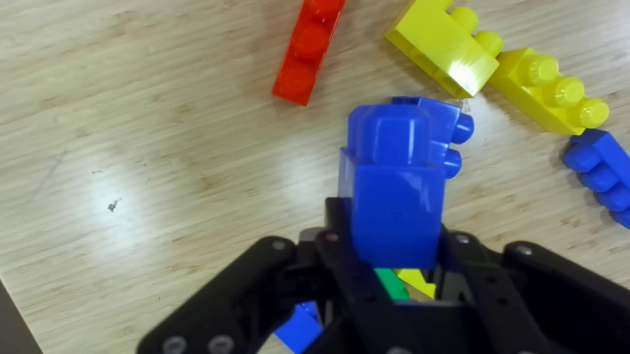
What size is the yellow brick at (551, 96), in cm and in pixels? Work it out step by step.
True span: about 9.9 cm
Edge pixels: (501, 53), (587, 127)
Apparent span = sqrt((587 - 501)^2 + (127 - 53)^2) = 113 px
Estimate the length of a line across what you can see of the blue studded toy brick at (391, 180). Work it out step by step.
True span: about 6.0 cm
Edge pixels: (389, 267), (394, 104)
Apparent span = sqrt((394 - 389)^2 + (267 - 104)^2) = 163 px
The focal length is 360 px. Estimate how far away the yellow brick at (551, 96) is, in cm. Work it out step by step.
Depth = focal length * true span / apparent span = 360 * 9.9 / 113 = 31.5 cm
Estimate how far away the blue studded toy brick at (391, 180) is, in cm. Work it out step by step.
Depth = focal length * true span / apparent span = 360 * 6.0 / 163 = 13.3 cm
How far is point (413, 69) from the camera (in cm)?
34.1
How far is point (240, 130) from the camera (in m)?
0.335
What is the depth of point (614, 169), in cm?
35.5
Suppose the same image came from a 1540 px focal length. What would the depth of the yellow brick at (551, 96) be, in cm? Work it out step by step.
Depth = focal length * true span / apparent span = 1540 * 9.9 / 113 = 134.9 cm
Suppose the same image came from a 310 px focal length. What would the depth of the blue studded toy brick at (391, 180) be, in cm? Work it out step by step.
Depth = focal length * true span / apparent span = 310 * 6.0 / 163 = 11.4 cm
